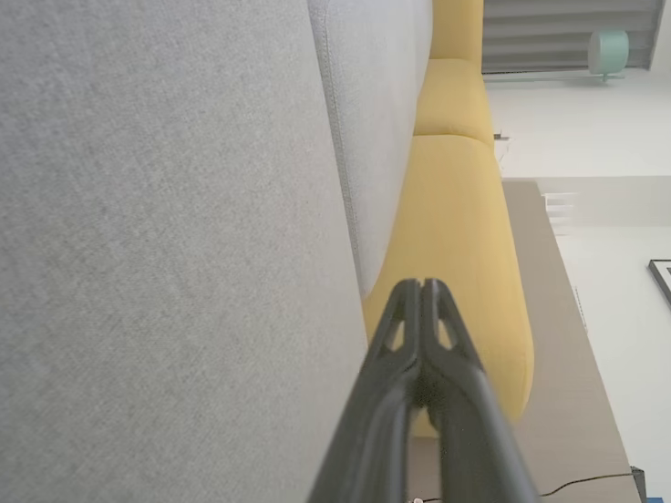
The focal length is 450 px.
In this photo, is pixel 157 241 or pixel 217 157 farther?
pixel 217 157

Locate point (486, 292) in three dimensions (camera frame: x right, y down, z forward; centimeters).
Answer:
(33.0, 9.2, 94.3)

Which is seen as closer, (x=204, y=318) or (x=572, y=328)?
(x=204, y=318)

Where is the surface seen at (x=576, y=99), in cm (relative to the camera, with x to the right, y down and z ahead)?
(160.8, -102.9, 276.4)

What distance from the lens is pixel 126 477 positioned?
0.655ft

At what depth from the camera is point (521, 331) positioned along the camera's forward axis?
88.4 centimetres

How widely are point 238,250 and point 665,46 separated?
13.288ft

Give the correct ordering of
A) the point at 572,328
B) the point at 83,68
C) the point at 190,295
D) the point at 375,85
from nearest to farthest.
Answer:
1. the point at 83,68
2. the point at 190,295
3. the point at 375,85
4. the point at 572,328

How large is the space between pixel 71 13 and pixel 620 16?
404.1 centimetres

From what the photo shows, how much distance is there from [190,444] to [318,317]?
0.566ft

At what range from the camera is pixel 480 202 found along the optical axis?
50.13 inches

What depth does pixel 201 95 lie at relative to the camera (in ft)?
0.768

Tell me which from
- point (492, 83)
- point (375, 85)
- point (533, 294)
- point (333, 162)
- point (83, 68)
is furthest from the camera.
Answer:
point (492, 83)

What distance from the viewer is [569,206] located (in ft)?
6.543

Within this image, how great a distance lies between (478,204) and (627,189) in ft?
3.773

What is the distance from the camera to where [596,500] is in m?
0.836

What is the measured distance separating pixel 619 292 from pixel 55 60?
6.487ft

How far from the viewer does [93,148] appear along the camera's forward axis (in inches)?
6.99

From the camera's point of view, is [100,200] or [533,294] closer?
[100,200]

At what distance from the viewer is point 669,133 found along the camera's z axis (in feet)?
7.137

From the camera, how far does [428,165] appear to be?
1.491 m

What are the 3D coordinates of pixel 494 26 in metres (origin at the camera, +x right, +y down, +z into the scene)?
(1.233, -1.769, 3.326)

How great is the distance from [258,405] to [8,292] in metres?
0.172
